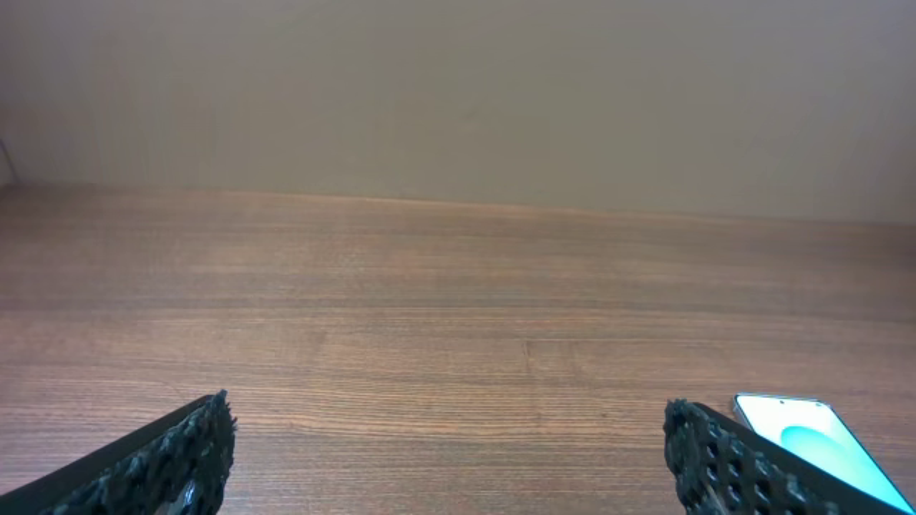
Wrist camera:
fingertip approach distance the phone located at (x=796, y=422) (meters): 0.165
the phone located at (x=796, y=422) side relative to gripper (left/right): right
